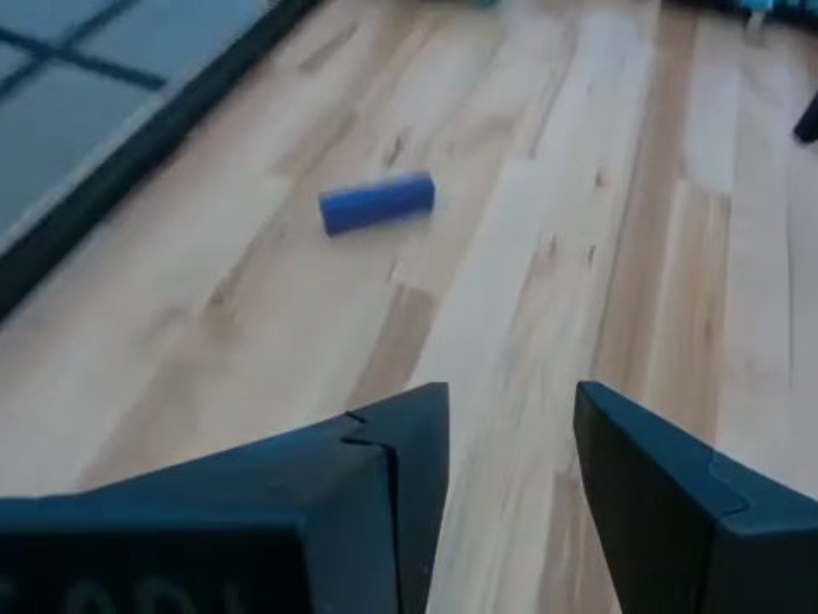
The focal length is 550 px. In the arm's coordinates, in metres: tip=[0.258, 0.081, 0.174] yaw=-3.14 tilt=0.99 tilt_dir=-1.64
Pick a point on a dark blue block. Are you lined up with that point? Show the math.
Dark blue block: at (357, 207)
Spot straight below the gripper: (445, 589)
Error right in the image: about -0.064 m
Error up in the image: about 0.219 m
Image right, in the arm's axes = (cos(yaw), sin(yaw)) = (cos(-3.14), sin(-3.14)) = (-1.000, -0.002)
Image up, in the arm's axes = (-sin(yaw), cos(yaw)) = (0.002, -1.000)
Move = error right * image right + error up * image up = -0.064 * (-1.000, -0.002) + 0.219 * (0.002, -1.000) = (0.064, -0.219) m
Target = tip + move = (0.258, 0.081) + (0.064, -0.219) = (0.322, -0.138) m
Length of the move = sqrt(0.064^2 + (-0.219)^2) = 0.228 m
Lined up (within 0.02 m)? 0.228 >= 0.02, so no
